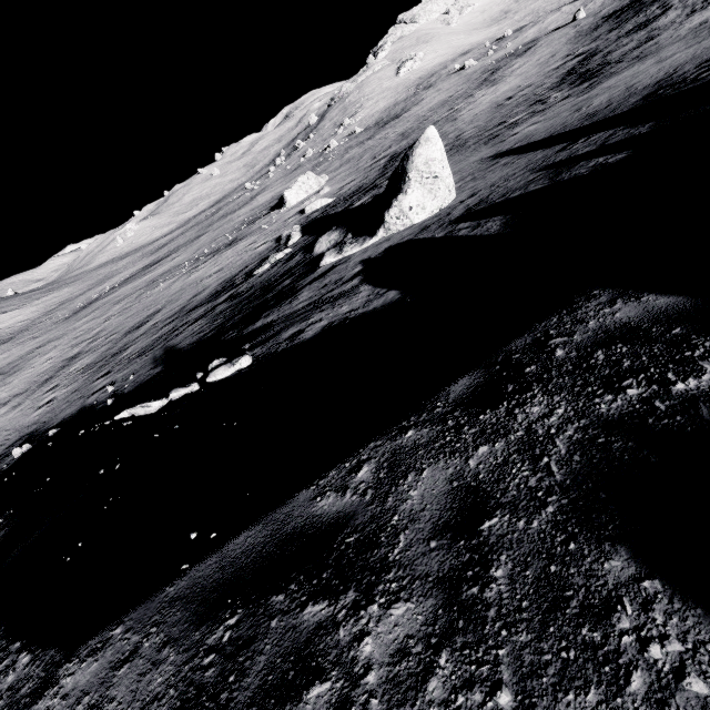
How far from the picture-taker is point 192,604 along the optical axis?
2.62 meters

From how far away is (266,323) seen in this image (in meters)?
13.2

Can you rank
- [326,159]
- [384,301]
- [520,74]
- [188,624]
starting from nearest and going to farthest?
[188,624], [384,301], [520,74], [326,159]

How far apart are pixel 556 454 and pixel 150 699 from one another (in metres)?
3.07

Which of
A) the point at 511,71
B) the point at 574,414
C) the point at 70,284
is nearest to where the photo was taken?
the point at 574,414

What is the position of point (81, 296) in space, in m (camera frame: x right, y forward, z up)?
(-46.75, 60.69, 9.96)

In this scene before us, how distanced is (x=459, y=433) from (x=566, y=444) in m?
0.83

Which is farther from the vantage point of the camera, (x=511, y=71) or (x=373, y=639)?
(x=511, y=71)

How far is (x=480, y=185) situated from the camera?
46.0 ft

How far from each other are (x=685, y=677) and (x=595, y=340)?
9.44 feet

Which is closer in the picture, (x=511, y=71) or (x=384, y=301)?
(x=384, y=301)

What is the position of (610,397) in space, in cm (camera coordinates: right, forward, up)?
(209, 290, -35)

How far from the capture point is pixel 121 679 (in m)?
2.32

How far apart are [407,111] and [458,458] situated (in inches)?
2864

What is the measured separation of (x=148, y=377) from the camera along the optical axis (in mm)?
15922

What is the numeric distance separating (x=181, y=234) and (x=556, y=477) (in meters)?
83.4

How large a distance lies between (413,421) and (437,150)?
43.7 feet

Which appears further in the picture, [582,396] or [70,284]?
[70,284]

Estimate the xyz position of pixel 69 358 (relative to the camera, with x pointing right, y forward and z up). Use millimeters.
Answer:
(-24380, 30297, -331)

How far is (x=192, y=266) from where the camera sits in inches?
1532

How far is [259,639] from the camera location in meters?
2.22

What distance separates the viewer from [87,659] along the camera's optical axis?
254 centimetres

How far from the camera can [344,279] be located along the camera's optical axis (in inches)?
505
